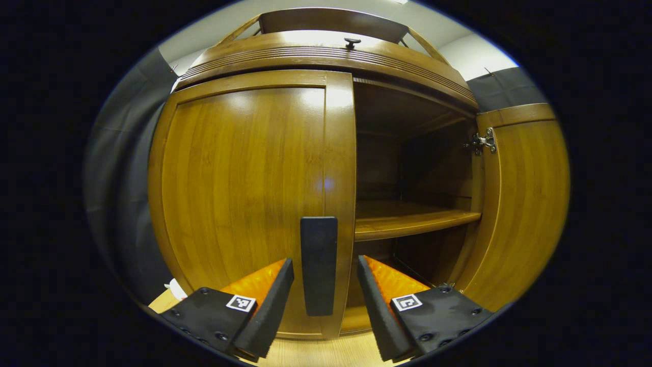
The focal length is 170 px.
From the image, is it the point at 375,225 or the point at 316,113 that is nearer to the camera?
the point at 316,113

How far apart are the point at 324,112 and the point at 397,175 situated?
0.428m

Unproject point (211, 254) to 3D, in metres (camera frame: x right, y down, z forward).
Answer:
(-0.143, 0.096, 0.152)

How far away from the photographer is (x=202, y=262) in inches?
5.90

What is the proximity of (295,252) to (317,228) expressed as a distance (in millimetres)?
54

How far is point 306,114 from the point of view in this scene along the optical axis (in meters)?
0.158

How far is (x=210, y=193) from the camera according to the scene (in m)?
0.149

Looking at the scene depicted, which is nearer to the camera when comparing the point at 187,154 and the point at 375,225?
the point at 187,154

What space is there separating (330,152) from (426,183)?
1.127 ft

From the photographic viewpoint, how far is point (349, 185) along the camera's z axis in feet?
0.561

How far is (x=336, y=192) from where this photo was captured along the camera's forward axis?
0.556 ft

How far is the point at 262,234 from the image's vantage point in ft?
0.530

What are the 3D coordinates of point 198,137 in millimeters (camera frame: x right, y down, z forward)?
(-148, -65, 141)

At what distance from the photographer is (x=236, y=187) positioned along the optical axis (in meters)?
0.155

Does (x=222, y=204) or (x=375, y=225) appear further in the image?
(x=375, y=225)

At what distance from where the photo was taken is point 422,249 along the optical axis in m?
0.375

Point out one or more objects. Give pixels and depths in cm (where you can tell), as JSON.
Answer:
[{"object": "inner shelf", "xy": [407, 219], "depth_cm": 22.1}, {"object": "round knob", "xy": [350, 42]}]

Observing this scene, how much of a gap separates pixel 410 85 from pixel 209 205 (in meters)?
0.323
